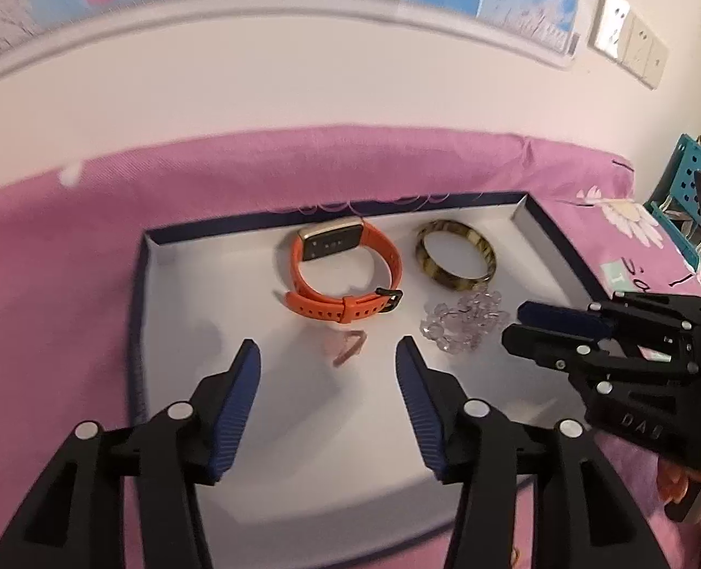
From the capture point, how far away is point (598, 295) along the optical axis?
0.20 meters

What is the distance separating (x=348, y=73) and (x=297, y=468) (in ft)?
0.85

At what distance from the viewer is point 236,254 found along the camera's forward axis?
199mm

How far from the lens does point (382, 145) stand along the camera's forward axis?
257 mm

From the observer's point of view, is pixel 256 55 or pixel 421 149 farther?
pixel 421 149

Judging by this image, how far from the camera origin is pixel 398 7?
18.2 centimetres

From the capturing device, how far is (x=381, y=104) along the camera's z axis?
9.77 inches

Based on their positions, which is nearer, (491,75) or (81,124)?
(81,124)

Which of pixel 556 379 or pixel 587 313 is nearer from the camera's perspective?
pixel 587 313

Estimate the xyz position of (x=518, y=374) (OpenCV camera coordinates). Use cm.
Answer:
(10.4, 5.7, 18.2)

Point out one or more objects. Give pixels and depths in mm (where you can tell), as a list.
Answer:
- small pink ring (346, 345)
- tortoiseshell bangle (455, 258)
- teal basket (678, 182)
- pink cloth (26, 291)
- clear bead bracelet (461, 321)
- orange watch (344, 272): 208 mm

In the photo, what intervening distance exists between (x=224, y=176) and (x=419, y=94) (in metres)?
0.18

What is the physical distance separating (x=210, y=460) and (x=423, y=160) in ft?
0.91

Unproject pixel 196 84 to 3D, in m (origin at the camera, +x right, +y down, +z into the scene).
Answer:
(-0.107, -0.140, 0.185)

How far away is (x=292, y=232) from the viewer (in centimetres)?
20.6

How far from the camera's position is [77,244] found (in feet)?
0.64

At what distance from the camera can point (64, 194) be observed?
17.7 cm

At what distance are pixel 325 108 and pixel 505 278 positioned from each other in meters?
0.19
